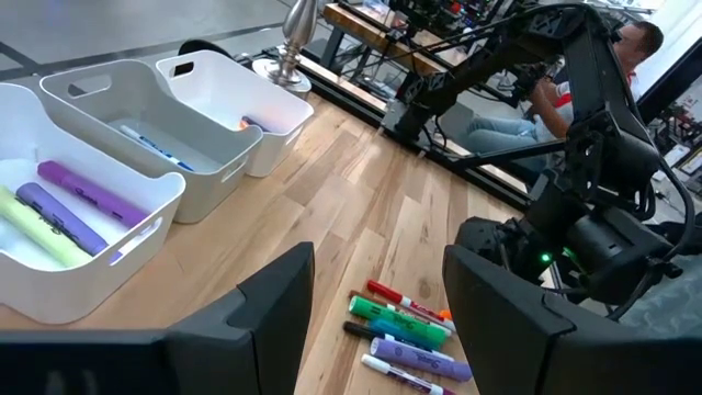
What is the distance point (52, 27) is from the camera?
2.026 metres

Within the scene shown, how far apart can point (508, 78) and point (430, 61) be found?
20.82 inches

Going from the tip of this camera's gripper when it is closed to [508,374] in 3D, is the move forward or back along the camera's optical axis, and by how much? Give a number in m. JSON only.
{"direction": "back", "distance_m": 0.037}

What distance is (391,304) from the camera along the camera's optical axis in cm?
43.5

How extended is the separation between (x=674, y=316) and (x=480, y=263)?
2.845m

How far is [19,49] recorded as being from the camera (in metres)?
1.757

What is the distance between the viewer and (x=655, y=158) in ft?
1.133

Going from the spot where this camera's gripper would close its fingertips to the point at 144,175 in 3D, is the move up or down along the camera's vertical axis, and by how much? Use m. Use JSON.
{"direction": "up", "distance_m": 0.043}

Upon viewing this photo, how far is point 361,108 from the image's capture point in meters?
0.831

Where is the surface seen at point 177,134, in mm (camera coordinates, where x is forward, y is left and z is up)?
(478, 239, 89)

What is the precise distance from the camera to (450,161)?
0.809 metres

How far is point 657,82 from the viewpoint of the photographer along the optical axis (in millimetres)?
634

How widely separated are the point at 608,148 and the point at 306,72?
66.9 centimetres

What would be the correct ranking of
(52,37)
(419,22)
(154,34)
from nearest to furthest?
(419,22)
(52,37)
(154,34)

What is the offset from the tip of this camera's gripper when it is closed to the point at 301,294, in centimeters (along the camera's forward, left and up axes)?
(-2.6, 2.2, -0.3)

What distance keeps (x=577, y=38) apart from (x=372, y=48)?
57.05 inches

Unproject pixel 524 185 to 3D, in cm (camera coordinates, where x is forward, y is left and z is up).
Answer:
(90.5, -43.8, 3.7)

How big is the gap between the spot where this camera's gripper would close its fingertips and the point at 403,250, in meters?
0.424

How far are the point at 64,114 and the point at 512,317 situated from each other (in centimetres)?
42.2

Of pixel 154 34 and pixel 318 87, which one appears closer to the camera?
pixel 318 87

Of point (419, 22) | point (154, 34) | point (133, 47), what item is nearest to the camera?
point (419, 22)

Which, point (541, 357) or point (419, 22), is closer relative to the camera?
point (541, 357)

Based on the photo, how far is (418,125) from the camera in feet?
2.624

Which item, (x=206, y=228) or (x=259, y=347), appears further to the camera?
(x=206, y=228)

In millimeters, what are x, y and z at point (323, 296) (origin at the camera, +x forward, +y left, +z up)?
(401, 34, -109)

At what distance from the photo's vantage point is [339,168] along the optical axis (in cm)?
61.9

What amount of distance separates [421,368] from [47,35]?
2608 mm
